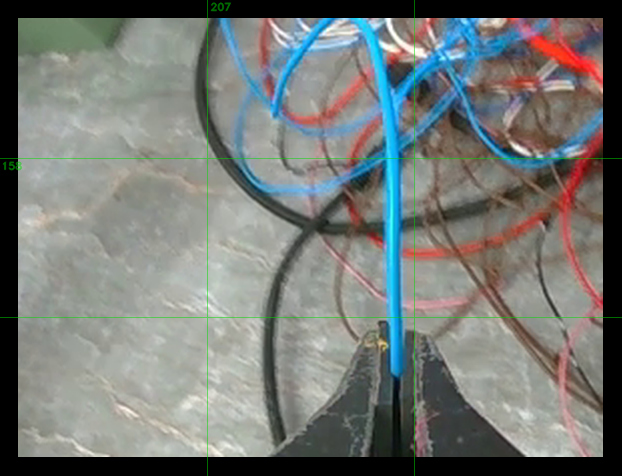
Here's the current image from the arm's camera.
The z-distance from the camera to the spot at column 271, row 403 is 341 mm.
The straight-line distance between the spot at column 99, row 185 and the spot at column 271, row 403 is 216 mm.
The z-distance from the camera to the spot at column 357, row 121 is 402 mm.
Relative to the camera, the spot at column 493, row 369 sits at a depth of 303 mm.
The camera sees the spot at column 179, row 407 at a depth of 382 mm.
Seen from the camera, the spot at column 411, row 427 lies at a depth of 97 mm.
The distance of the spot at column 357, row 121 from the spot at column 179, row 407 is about 166 mm.
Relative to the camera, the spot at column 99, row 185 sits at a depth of 495 mm.
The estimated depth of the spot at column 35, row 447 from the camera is 423 mm.
